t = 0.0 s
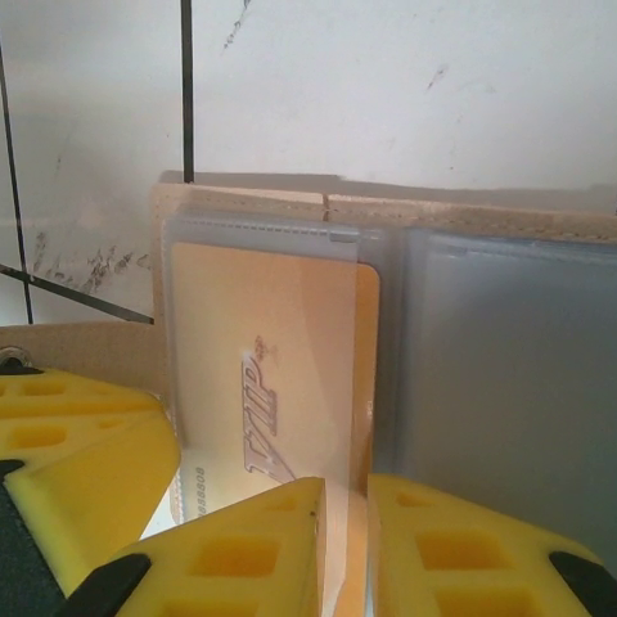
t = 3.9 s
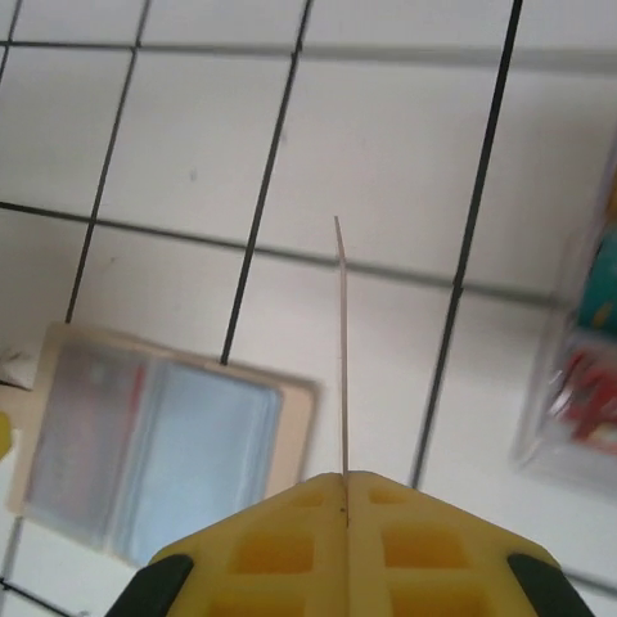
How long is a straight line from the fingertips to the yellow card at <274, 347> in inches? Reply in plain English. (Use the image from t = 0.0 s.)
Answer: The gap from the gripper tips to the yellow card at <274, 347> is around 1.3 inches.
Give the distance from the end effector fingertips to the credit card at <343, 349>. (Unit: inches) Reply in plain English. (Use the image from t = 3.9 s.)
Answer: From the fingertips, the distance to the credit card at <343, 349> comes to 5.2 inches.
